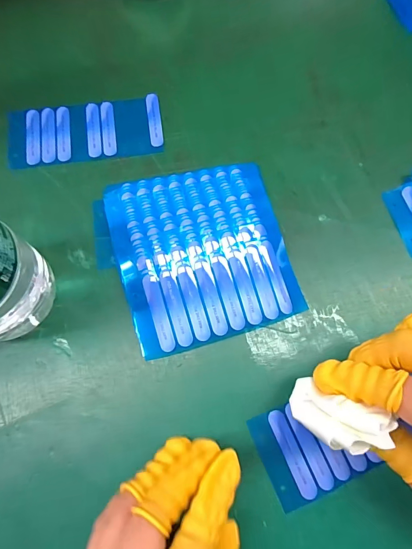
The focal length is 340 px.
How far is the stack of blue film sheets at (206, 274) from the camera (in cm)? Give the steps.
Opposite edges: (171, 174), (221, 339)
Real size ≈ 12.1 cm
Size in pixels = √((221 − 171)² + (339 − 174)²) = 172 px
Depth = focal length × real size / size in pixels = 340 × 12.1 / 172 = 23.9 cm
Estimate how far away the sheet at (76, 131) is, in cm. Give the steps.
Opposite edges: (7, 142), (161, 122)
Real size ≈ 12.5 cm
Size in pixels = √((161 − 7)² + (142 − 122)²) = 155 px
Depth = focal length × real size / size in pixels = 340 × 12.5 / 155 = 27.4 cm
